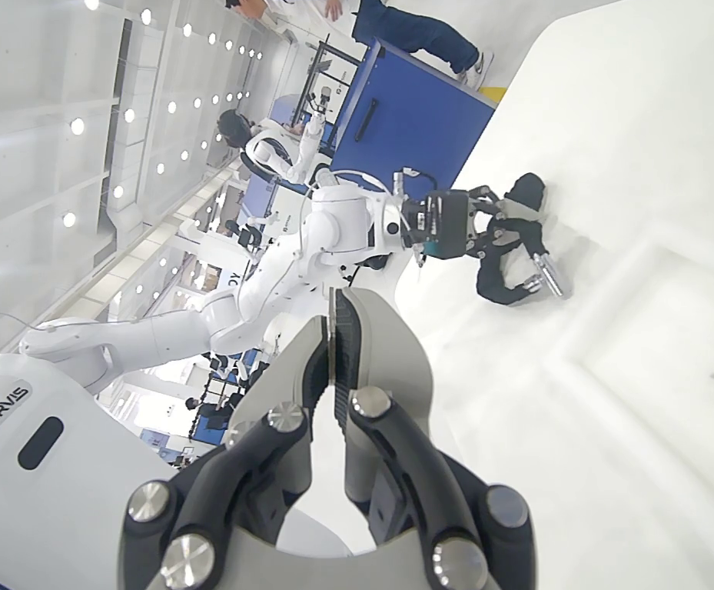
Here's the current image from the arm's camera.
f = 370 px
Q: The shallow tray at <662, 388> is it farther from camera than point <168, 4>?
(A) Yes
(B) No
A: (B) No
